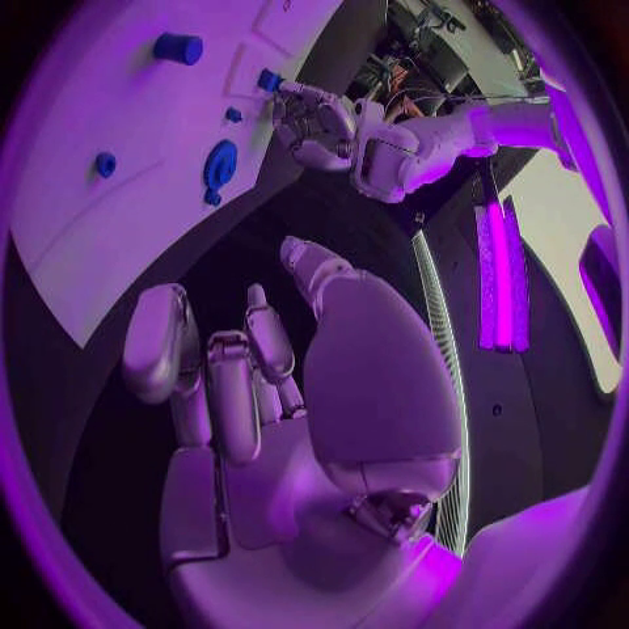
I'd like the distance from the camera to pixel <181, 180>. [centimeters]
14.9 centimeters
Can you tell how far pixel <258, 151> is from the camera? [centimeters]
27.0 centimeters
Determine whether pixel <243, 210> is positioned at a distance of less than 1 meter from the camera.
Yes
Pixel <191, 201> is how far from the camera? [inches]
7.5 inches
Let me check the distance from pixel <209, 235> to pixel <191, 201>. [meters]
0.127 meters
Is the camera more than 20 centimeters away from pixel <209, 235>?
Yes
